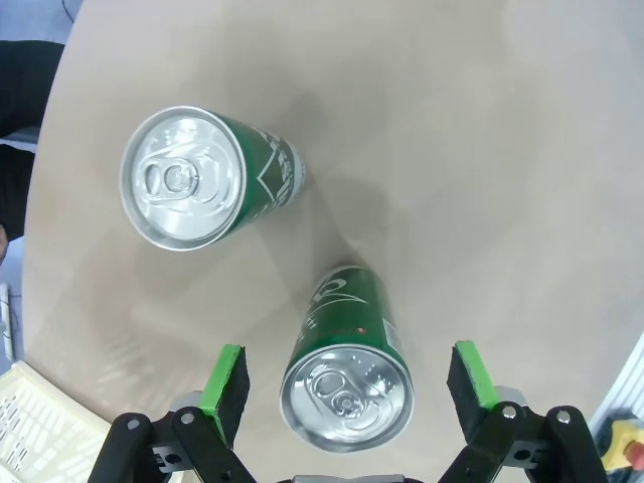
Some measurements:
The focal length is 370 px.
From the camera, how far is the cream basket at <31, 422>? Roughly 26.6 centimeters.
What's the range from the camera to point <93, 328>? 29.6 centimeters, roughly.
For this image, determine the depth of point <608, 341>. That's 24.2 centimeters.
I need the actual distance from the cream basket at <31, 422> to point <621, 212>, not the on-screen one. The distance is about 58.8 centimeters.
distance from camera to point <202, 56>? Approximately 23.3 centimeters.
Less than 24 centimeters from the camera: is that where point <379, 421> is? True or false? true
